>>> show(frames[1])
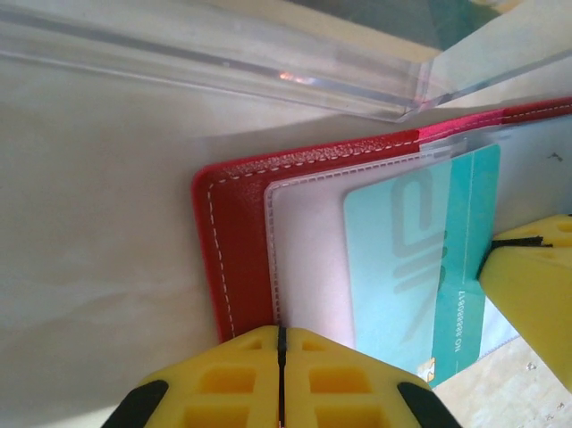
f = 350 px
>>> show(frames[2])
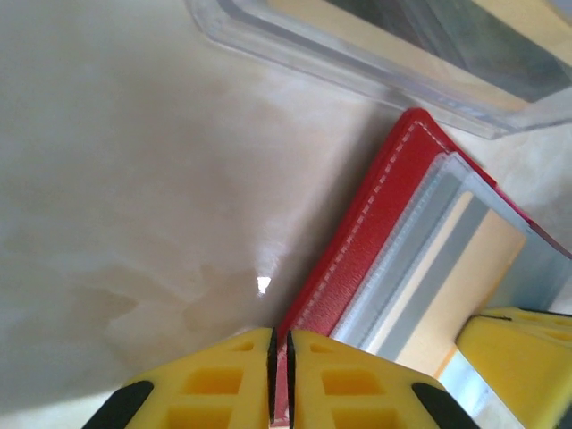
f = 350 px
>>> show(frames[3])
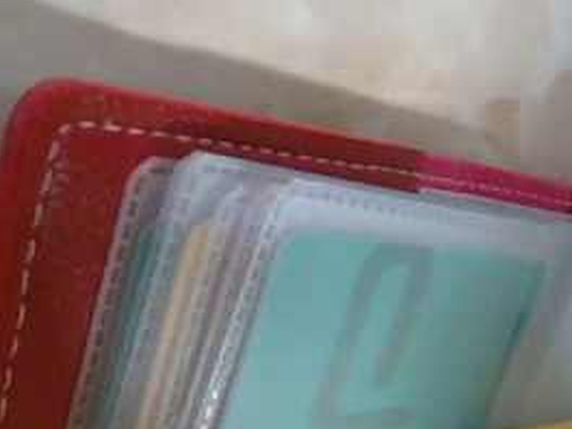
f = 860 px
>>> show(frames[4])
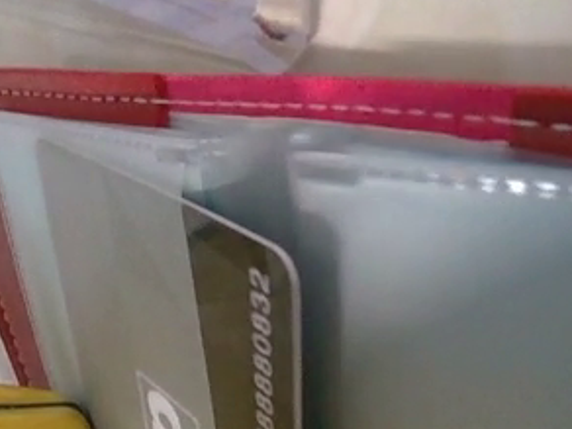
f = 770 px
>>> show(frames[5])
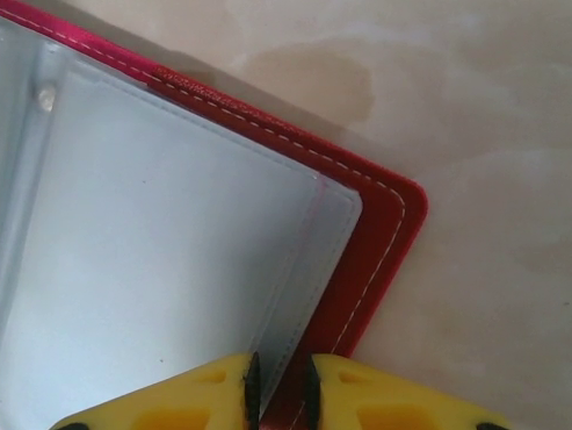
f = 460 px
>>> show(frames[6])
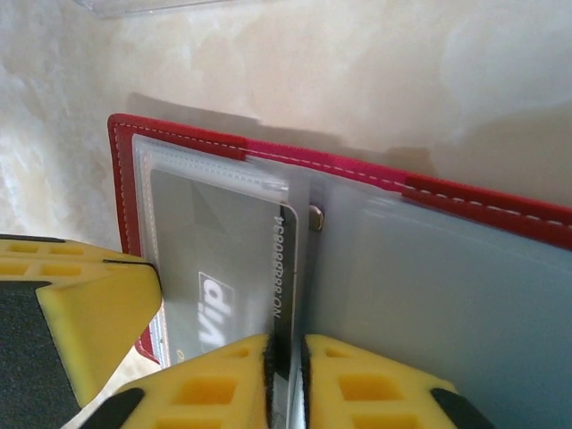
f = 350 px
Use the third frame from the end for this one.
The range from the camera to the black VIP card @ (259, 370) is 8.0 centimetres.
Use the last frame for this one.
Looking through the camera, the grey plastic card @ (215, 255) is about 9.7 centimetres away.
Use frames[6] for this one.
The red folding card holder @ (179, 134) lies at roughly 10.5 centimetres from the camera.
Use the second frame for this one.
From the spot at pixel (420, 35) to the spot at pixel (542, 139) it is 8.5 centimetres.
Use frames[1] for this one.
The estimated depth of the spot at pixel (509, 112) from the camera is 11.0 centimetres.
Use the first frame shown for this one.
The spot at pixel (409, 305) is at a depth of 10.5 centimetres.
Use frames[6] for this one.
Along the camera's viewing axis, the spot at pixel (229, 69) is 9.6 centimetres out.
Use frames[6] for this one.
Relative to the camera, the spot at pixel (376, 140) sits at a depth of 7.7 centimetres.
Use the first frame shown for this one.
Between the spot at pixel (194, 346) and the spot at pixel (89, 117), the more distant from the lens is the spot at pixel (194, 346).
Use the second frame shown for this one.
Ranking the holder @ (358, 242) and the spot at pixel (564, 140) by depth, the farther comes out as the spot at pixel (564, 140).
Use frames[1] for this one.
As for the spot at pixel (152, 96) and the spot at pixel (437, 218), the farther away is the spot at pixel (437, 218).
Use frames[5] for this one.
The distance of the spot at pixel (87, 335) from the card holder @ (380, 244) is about 6.6 centimetres.
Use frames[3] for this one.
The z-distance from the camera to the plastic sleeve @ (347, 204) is 8.8 centimetres.
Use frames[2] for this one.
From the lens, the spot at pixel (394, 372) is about 6.8 centimetres away.
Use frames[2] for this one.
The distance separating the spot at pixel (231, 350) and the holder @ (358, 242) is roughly 4.3 centimetres.
